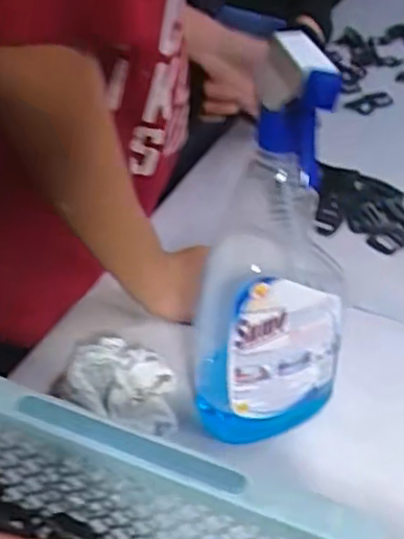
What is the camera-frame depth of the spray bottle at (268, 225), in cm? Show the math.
Edge pixels: (273, 33), (273, 435)
Actual size parallel to the image plane: about 25.4 cm
Size in pixels = 435 - 33 = 402 px
Focal length: about 650 px
Distance from the camera = focal length * actual size / size in pixels = 650 * 25.4 / 402 = 41.1 cm
